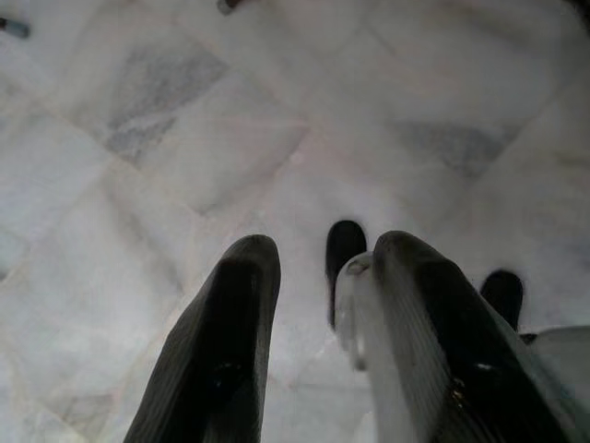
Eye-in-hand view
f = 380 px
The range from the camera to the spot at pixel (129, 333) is seventy centimetres.
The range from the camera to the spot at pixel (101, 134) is seventy centimetres.
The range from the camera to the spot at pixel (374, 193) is sixty-six centimetres.
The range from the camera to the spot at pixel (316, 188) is sixty-seven centimetres.
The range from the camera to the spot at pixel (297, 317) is sixty-seven centimetres.
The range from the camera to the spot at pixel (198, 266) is sixty-nine centimetres.
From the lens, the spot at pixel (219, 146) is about sixty-eight centimetres away.
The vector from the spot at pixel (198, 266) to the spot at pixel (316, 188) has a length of twenty-six centimetres.
